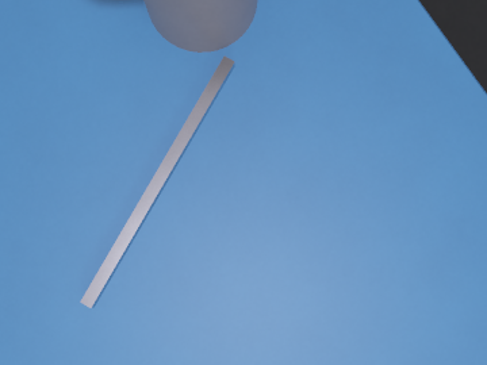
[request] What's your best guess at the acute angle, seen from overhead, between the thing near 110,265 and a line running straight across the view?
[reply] 60 degrees
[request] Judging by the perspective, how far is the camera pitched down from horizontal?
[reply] 82 degrees
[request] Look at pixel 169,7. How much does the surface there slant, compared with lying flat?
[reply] 90 degrees
